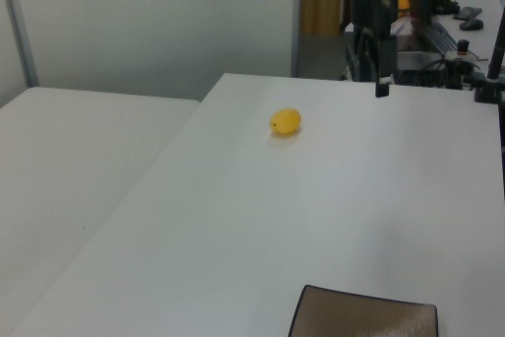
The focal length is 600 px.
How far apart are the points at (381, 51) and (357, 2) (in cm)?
9.0
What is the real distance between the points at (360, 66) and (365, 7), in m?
0.139
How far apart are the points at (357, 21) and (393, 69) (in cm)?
10.0
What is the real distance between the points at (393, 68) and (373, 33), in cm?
6.8
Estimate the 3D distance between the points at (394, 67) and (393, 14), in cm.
8.5
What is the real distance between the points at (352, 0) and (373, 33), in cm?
6.3
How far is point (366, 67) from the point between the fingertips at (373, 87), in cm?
4.9
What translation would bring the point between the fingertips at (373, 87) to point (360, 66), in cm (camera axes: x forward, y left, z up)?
2.3, 1.6, 4.3
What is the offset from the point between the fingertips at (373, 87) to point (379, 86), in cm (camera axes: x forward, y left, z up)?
-5.2, 0.6, -1.1
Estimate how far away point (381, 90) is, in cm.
101.1
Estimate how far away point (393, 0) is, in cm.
96.0
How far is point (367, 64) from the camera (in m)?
1.089
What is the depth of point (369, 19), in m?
0.973
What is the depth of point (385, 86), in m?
1.008
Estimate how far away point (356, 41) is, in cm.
108.3
